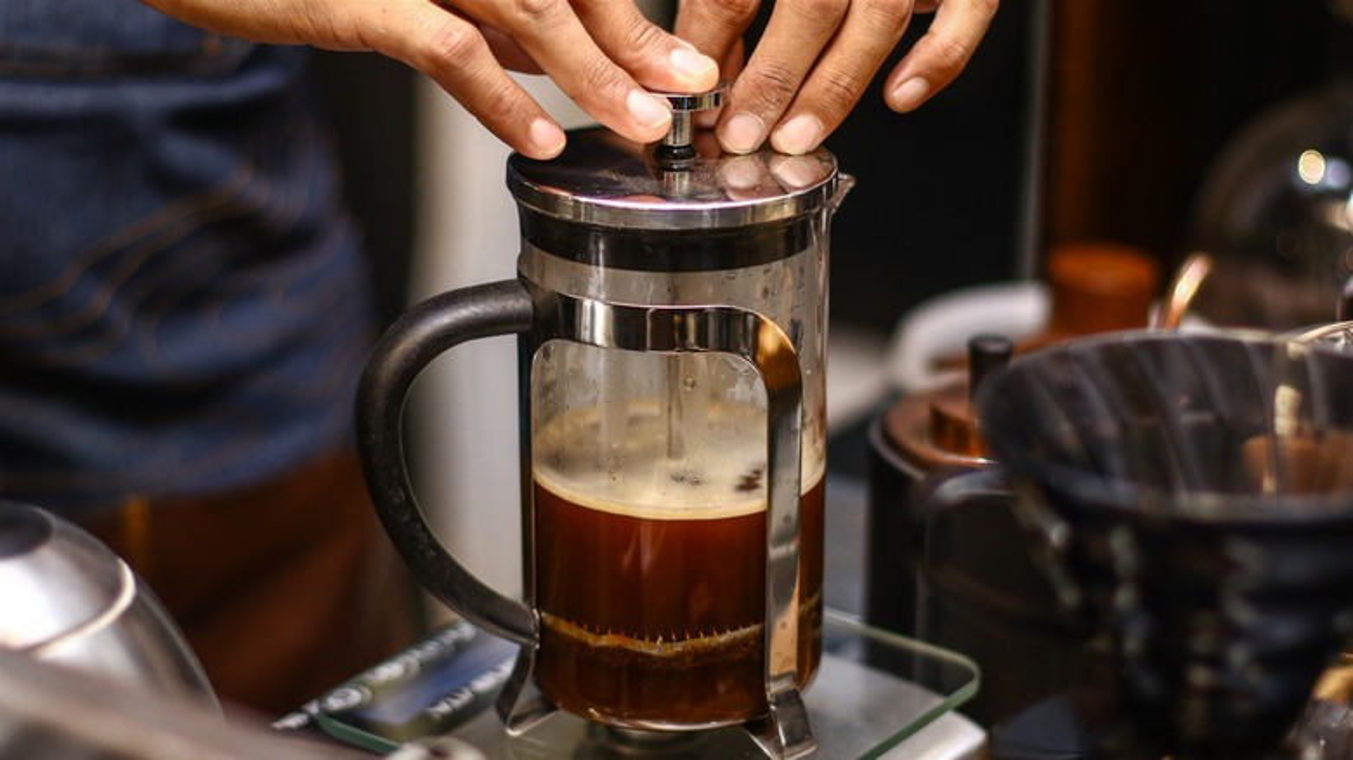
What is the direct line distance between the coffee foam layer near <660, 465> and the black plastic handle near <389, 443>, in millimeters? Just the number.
87
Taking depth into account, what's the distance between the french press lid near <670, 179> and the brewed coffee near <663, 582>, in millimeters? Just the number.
129
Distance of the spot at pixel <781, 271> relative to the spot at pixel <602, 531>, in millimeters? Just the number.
101
